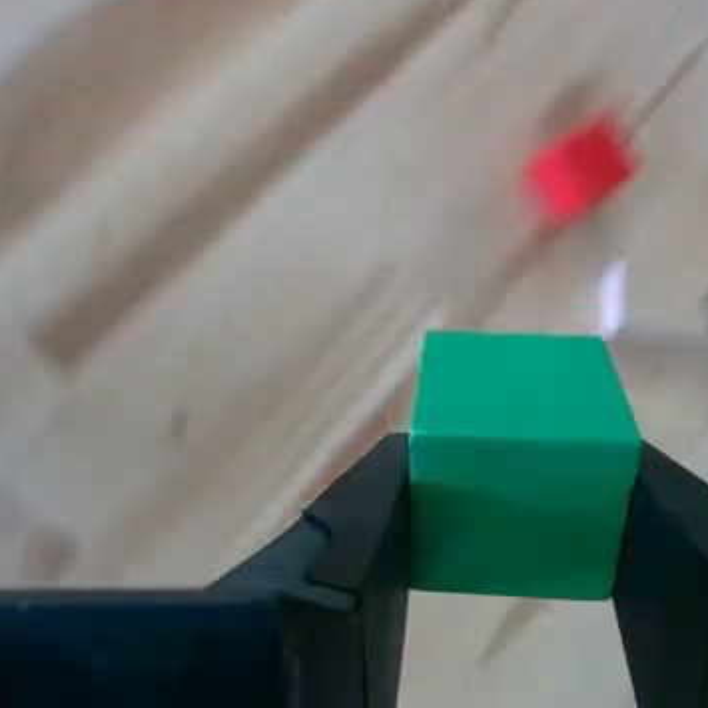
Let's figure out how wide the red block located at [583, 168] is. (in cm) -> 2.9 cm
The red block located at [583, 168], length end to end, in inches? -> 1.6 in
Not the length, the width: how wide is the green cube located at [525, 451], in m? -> 0.030 m
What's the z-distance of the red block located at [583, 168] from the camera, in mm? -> 264 mm
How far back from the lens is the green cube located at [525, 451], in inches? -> 3.3 in
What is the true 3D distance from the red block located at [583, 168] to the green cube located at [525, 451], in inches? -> 8.1 in
